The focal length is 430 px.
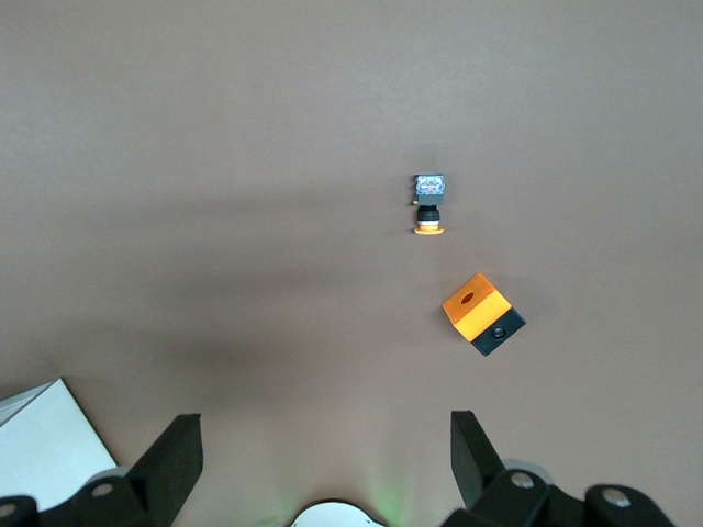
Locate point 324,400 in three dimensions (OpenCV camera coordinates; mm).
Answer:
(-46, 212, 667)

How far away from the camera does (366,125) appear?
55.2 cm

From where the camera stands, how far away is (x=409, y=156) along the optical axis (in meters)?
0.564

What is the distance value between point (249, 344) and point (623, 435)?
0.622m

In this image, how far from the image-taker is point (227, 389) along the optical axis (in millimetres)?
658

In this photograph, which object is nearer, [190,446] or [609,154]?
[190,446]

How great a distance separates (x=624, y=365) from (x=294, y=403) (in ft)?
1.697

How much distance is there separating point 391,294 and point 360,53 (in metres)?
0.324

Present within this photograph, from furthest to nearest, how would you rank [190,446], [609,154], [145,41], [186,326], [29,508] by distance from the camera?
[186,326] → [609,154] → [145,41] → [190,446] → [29,508]

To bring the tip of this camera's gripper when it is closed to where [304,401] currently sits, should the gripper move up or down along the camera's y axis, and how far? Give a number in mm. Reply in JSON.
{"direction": "down", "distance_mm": 154}

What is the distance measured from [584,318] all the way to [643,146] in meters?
0.252

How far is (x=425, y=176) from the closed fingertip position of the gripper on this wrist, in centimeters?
44.1

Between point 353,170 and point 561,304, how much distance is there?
1.193ft

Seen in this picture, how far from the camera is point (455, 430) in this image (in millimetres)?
148

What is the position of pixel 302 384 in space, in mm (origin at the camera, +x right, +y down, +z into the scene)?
(-80, 185, 658)

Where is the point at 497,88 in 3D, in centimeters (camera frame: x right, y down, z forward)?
(18.3, -22.6, 54.0)

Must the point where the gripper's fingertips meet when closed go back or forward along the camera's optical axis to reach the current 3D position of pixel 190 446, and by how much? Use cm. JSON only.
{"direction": "back", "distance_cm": 2.3}

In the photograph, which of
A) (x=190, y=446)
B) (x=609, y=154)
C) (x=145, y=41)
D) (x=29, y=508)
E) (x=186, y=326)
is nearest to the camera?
(x=29, y=508)

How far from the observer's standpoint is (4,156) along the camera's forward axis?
21.88 inches

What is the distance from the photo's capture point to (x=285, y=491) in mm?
717

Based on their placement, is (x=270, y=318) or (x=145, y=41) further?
(x=270, y=318)

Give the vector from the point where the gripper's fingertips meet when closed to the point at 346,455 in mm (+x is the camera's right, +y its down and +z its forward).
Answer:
(-2, 253, 533)

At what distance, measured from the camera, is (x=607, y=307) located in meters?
0.626

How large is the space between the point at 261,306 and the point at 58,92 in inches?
14.94

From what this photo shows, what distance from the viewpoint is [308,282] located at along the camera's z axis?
24.07 inches

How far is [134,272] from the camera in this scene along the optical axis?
0.604 metres

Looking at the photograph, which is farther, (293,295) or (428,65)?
(293,295)
